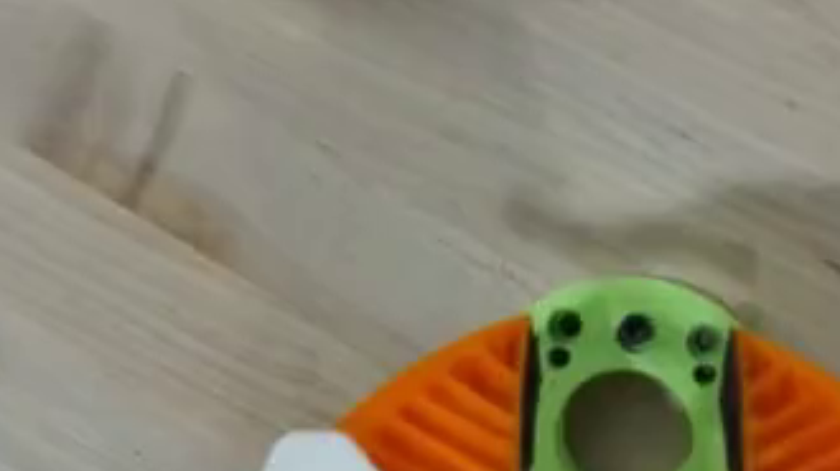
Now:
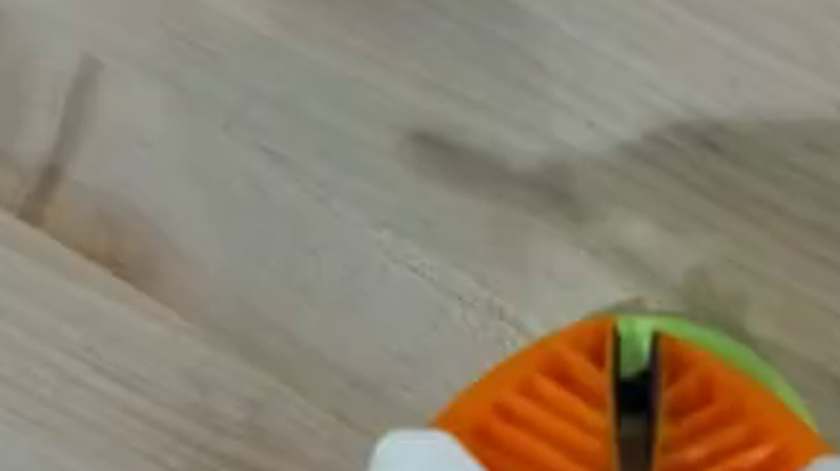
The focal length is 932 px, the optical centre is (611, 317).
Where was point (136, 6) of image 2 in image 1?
[218, 33]
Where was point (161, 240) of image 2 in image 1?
[235, 221]
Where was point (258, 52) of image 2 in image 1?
[315, 68]
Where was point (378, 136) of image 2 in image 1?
[411, 133]
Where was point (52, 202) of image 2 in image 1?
[147, 190]
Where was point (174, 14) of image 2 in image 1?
[248, 38]
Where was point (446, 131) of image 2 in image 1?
[467, 128]
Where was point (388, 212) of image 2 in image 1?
[419, 195]
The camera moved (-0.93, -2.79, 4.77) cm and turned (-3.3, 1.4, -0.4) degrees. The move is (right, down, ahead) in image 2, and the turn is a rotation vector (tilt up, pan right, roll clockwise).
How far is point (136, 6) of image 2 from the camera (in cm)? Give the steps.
In image 1: (218, 33)
Lens distortion: small
Without the rotation = (218, 33) rotated by (3.3, -1.4, 0.4) degrees = (185, -33)
Parallax in x = 185 − 136 = 49 px
Pixels from centre = 185 − 611 = -426 px
Depth = (focal length × move right − pixels from centre × move ahead) / parallax = (932 × (-0.93) − (-426) × 4.77) / 49 = (-866.76 − (-2032.02)) / 49 = 1165.26 / 49 = 23.8 cm
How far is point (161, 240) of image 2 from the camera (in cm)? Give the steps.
In image 1: (235, 221)
Lens distortion: small
Without the rotation = (235, 221) rotated by (3.3, -1.4, 0.4) degrees = (206, 162)
Parallax in y = 162 − 240 = -78 px
Pixels from centre = 162 − 317 = -155 px
Depth = (focal length × move down − pixels from centre × move ahead) / parallax = (932 × (-2.79) − (-155) × 4.77) / (-78) = (-2600.28 − (-739.35)) / (-78) = -1860.93 / (-78) = 23.9 cm
